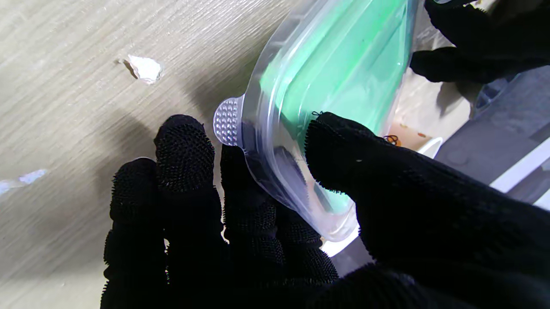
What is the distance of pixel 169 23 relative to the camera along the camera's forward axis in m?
0.086

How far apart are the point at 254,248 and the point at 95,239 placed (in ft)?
0.322

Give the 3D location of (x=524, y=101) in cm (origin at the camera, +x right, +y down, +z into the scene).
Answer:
(60.6, -12.8, 54.0)

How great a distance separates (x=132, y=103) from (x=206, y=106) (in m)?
0.033

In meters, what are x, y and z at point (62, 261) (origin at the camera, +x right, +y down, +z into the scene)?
(-0.111, 0.058, 0.126)

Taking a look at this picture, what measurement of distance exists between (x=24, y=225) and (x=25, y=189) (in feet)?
0.072

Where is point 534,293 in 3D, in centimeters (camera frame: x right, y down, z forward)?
(4.6, 2.4, 3.9)

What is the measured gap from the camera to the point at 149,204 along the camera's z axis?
86mm

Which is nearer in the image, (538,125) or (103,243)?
(103,243)

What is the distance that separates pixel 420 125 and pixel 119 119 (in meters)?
0.393

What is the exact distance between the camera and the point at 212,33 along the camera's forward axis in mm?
98

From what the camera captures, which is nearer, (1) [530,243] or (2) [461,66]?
(1) [530,243]

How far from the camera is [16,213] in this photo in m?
0.096

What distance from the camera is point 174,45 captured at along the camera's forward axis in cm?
9.2

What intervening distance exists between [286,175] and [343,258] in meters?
0.472

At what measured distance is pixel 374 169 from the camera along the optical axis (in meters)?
0.066

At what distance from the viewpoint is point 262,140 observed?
0.097 metres

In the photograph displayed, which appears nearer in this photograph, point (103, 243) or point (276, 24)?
point (276, 24)

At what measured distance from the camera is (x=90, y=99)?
8.7 centimetres

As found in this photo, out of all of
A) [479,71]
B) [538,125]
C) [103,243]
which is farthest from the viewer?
[538,125]

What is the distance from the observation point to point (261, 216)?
9.8 centimetres

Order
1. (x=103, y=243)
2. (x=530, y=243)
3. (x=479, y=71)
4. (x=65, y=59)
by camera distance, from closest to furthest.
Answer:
1. (x=530, y=243)
2. (x=65, y=59)
3. (x=103, y=243)
4. (x=479, y=71)

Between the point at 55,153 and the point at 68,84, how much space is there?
3.0 cm
